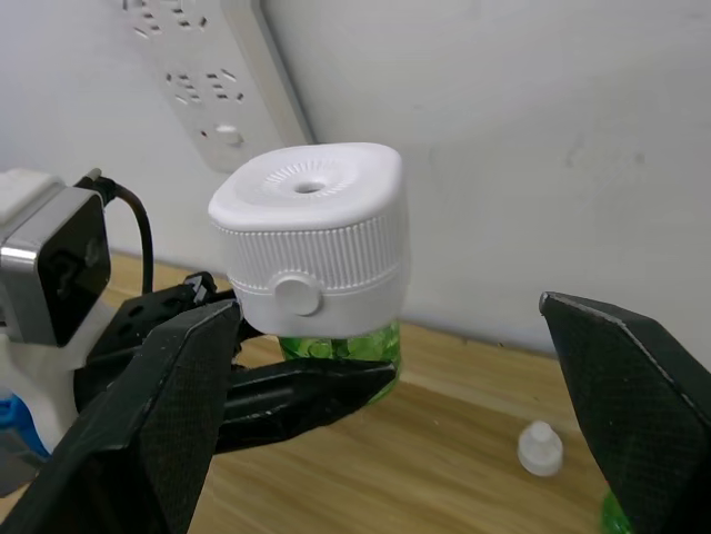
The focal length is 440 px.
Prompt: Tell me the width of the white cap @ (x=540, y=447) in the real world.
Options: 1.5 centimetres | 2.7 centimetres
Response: 2.7 centimetres

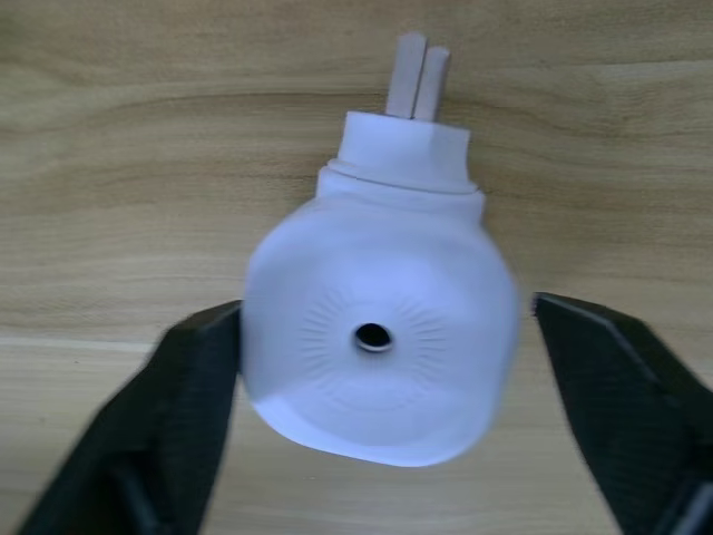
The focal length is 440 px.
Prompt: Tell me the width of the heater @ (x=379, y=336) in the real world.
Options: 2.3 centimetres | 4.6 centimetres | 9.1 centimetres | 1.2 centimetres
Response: 4.6 centimetres

